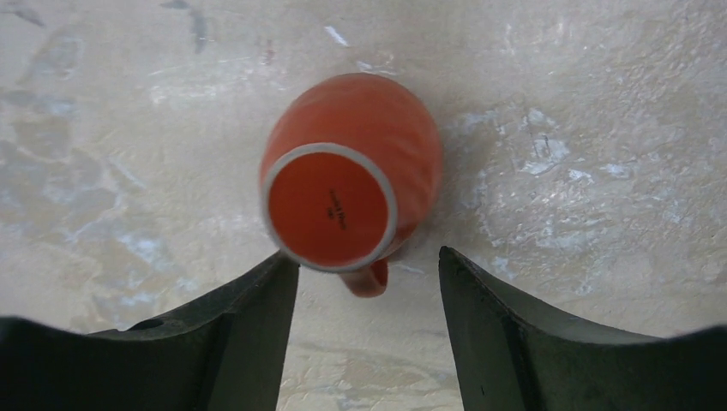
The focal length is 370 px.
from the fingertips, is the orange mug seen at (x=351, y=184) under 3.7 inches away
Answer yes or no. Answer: yes
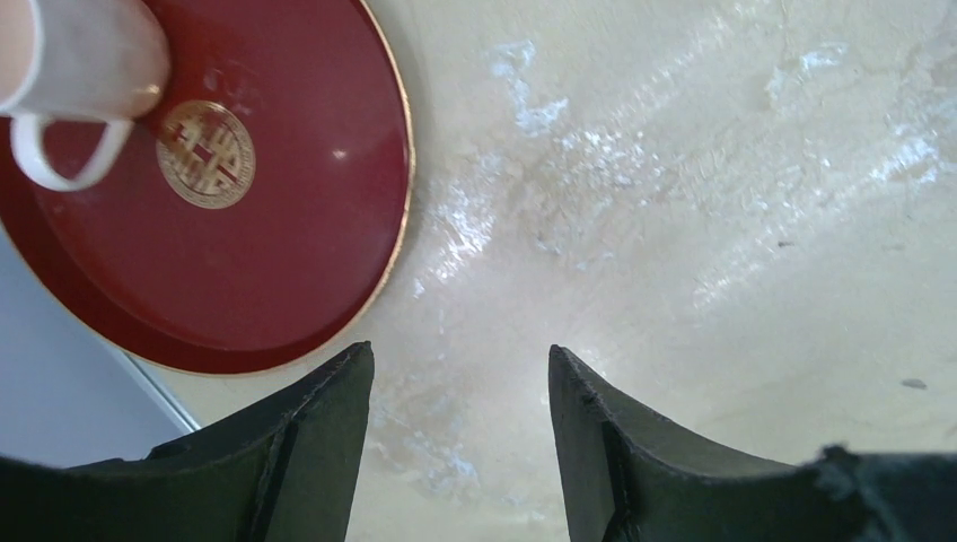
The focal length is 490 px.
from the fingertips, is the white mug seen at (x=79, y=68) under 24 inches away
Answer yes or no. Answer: yes
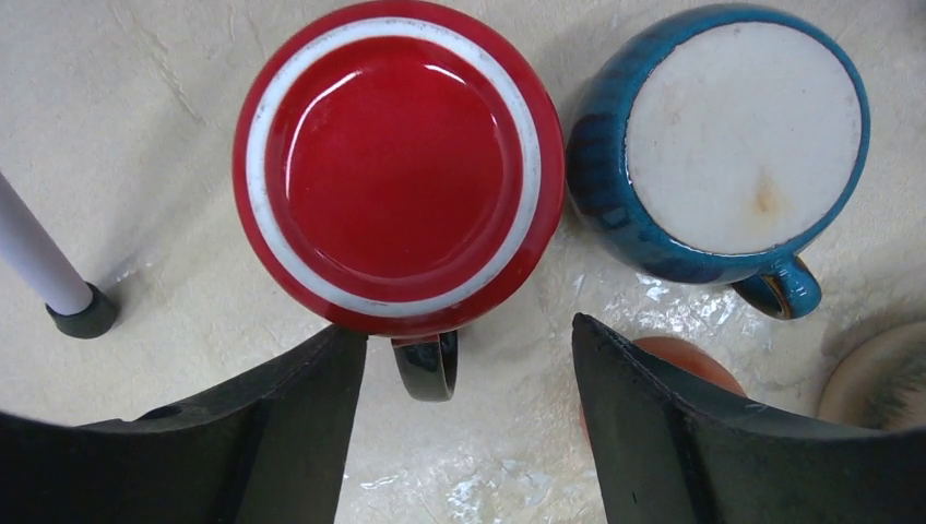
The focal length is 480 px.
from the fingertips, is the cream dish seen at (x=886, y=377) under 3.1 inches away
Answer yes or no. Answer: no
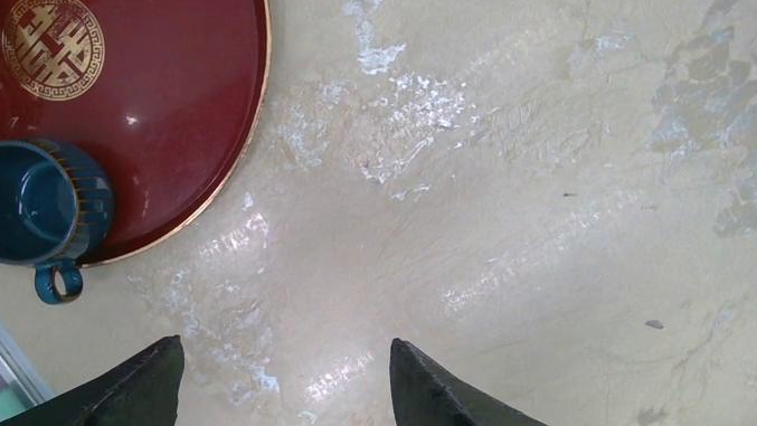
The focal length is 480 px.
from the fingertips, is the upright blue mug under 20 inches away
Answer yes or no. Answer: yes
